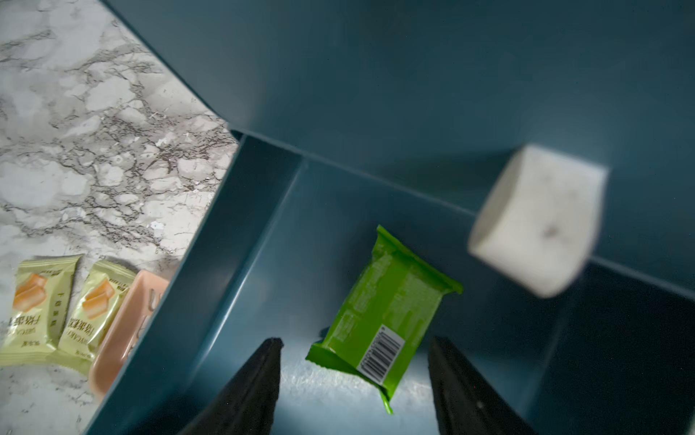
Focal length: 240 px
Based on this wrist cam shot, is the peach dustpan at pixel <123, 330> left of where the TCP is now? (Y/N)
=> Y
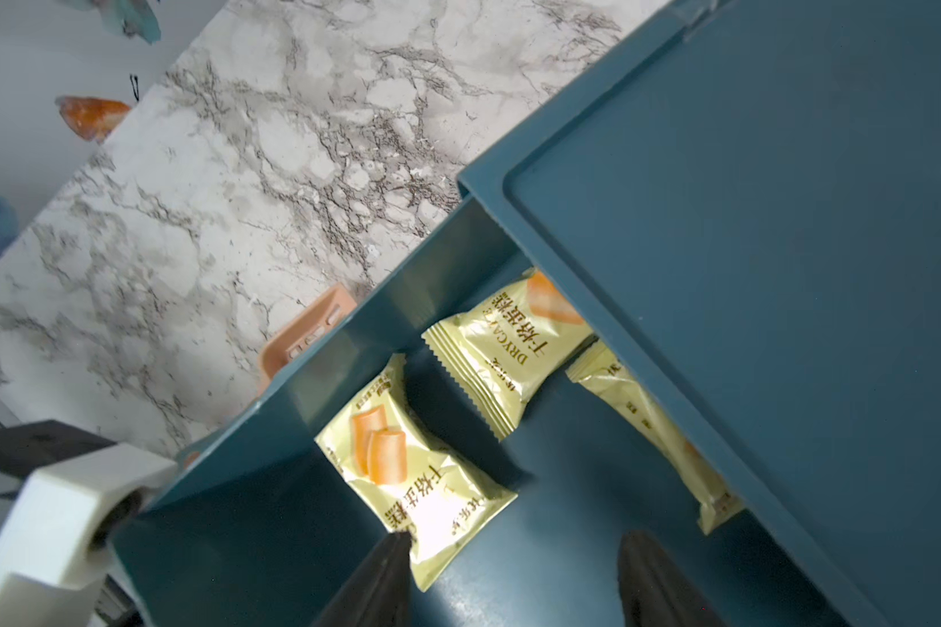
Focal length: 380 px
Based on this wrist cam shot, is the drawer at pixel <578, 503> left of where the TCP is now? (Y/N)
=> N
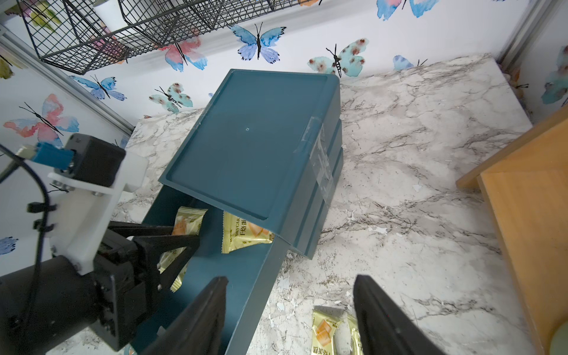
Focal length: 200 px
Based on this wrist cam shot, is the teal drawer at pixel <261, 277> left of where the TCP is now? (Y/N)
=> Y
